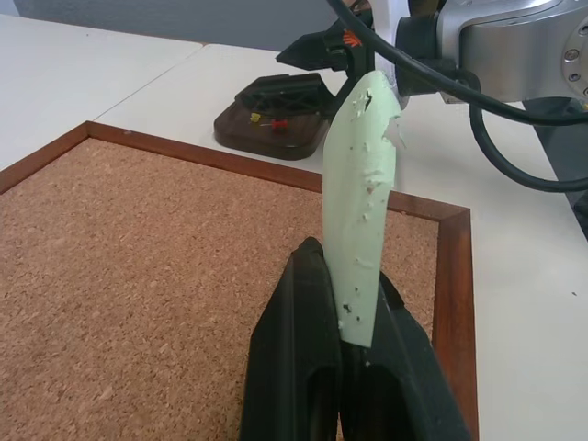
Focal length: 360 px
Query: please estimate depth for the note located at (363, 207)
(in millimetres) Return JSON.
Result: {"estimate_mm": 64}
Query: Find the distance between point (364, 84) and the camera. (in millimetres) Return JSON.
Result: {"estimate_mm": 72}
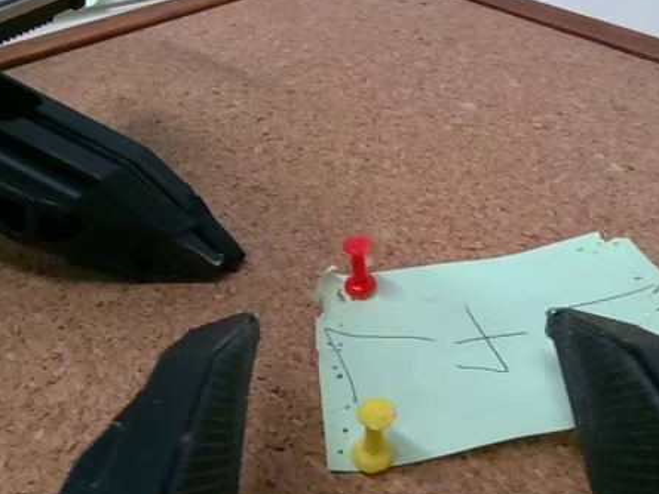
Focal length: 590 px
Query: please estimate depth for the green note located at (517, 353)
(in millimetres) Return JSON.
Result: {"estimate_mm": 121}
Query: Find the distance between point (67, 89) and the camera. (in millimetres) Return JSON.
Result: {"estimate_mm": 220}
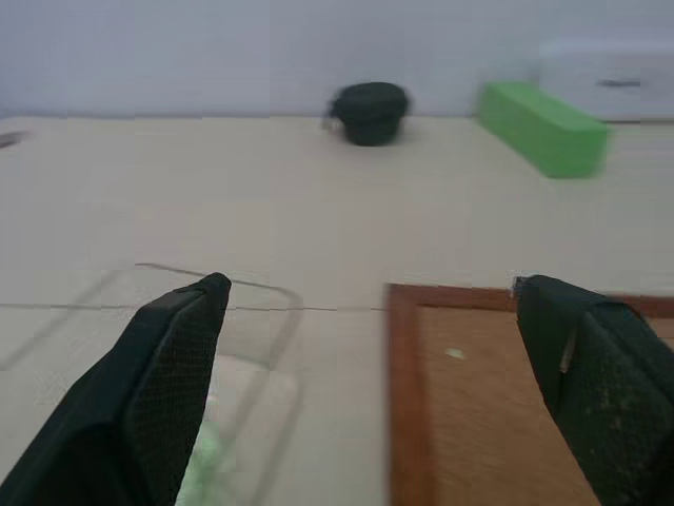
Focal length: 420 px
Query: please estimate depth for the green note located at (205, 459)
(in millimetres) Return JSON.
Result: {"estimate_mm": 173}
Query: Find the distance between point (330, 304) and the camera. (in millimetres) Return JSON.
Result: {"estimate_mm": 261}
